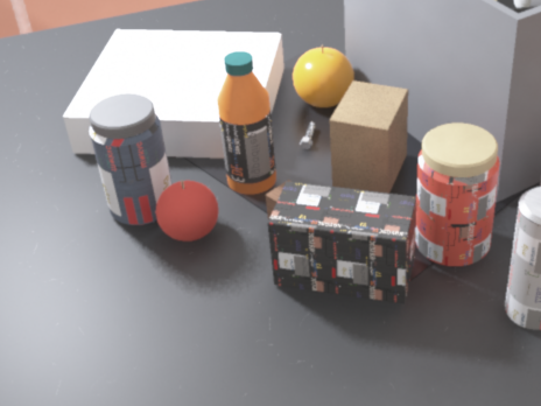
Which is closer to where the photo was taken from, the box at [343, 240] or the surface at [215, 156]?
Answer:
the box at [343, 240]
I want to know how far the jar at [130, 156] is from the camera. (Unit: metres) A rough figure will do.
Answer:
around 0.87 meters
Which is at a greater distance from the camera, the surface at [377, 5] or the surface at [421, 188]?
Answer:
the surface at [377, 5]
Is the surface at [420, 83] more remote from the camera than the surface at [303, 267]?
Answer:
yes
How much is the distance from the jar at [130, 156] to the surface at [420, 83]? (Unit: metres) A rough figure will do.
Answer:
around 0.34 meters
